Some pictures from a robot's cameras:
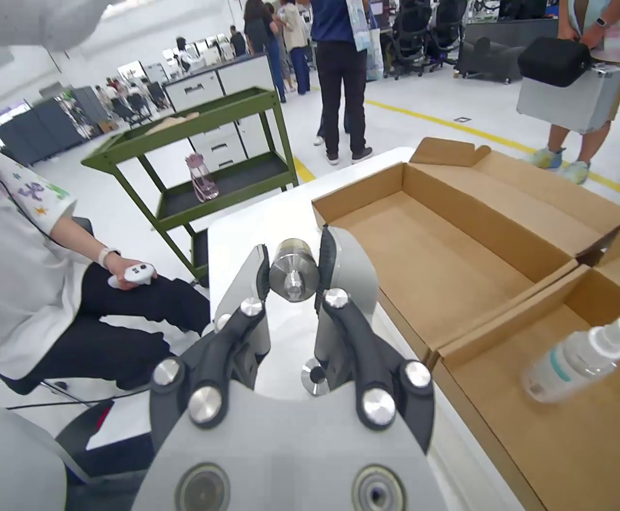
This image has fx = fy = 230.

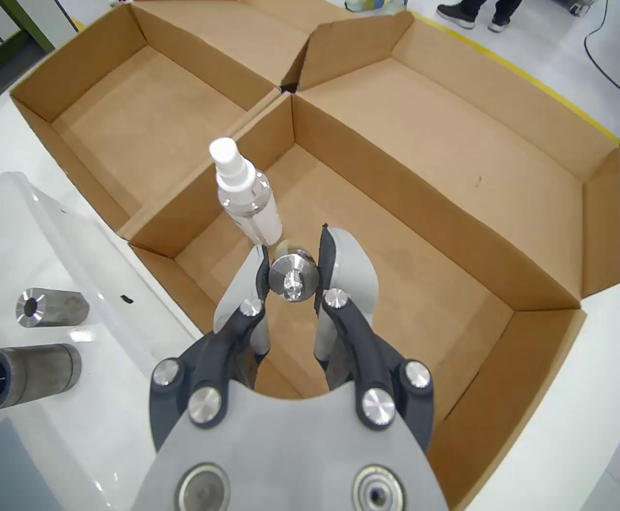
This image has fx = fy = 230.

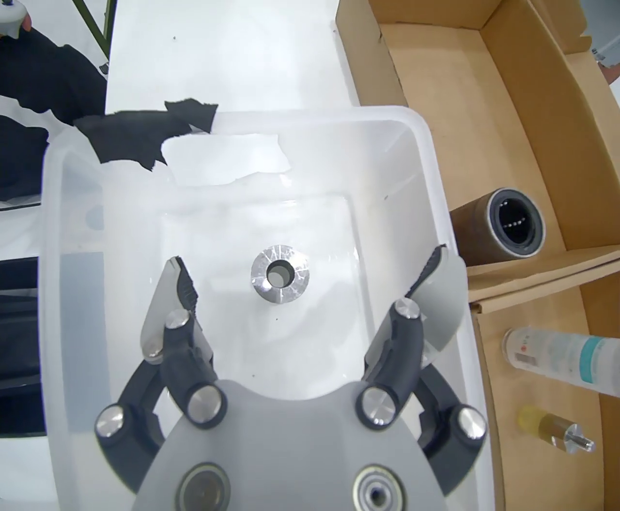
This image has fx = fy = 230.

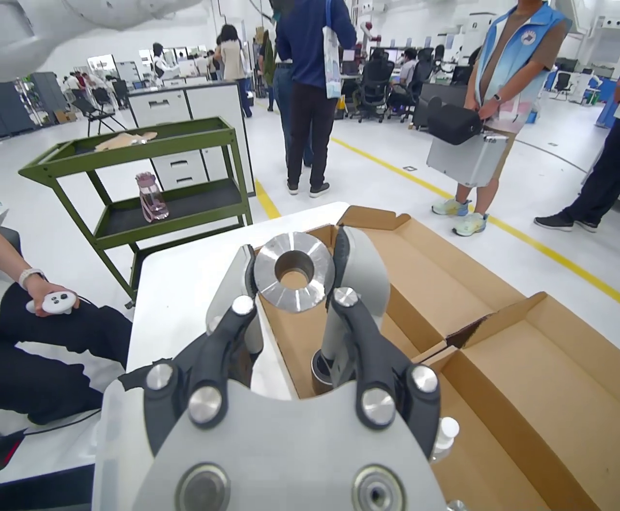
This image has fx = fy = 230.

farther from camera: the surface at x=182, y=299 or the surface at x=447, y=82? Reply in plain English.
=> The surface at x=447, y=82 is more distant.
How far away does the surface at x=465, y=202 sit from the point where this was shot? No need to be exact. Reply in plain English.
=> 161 cm from the camera.
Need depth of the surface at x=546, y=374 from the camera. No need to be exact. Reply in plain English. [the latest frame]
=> 29 cm from the camera.
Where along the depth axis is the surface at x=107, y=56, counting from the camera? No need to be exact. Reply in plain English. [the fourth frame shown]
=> Depth: 430 cm.
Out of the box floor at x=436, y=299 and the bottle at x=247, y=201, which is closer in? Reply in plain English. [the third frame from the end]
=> The bottle, it seems.
